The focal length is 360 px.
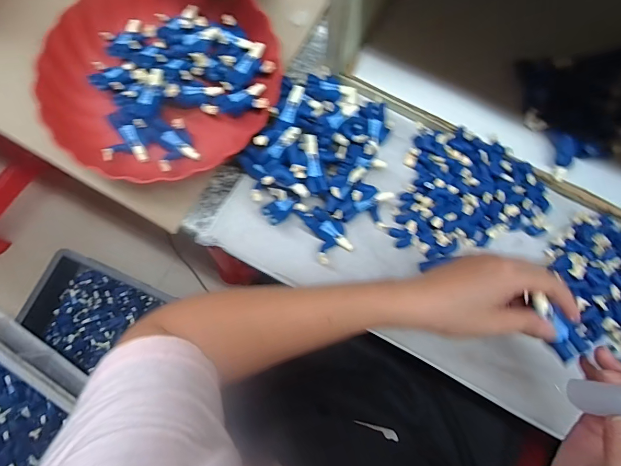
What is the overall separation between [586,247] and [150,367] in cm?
41.2

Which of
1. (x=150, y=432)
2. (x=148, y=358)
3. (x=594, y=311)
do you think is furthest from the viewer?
(x=594, y=311)

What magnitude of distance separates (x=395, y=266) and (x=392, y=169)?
10.8cm

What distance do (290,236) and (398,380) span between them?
8.62 inches

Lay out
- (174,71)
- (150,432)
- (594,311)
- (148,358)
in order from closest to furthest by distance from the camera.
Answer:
(150,432) < (148,358) < (594,311) < (174,71)

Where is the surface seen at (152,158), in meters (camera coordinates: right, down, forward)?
(-0.172, -0.081, 0.396)

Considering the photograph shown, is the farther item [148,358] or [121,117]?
[121,117]

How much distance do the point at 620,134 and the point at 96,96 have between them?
1.882 feet

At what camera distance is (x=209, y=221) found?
382mm

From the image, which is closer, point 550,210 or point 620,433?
point 620,433

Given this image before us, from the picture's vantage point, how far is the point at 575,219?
383mm

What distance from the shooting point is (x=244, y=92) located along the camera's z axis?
399 mm

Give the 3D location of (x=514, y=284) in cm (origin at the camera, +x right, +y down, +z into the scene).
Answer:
(14.2, 3.6, 25.3)

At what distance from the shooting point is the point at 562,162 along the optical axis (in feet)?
1.21

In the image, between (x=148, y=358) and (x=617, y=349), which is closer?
(x=148, y=358)

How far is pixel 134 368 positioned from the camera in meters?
0.23

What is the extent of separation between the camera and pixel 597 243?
0.37 meters

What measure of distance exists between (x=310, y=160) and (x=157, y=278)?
0.93 meters

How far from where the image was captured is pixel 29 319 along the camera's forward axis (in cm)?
95.0

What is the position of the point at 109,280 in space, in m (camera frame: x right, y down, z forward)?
(-0.558, 0.131, 1.012)

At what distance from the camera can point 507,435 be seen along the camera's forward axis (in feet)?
1.50

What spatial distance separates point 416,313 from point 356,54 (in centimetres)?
28.9

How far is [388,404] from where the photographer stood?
412 mm
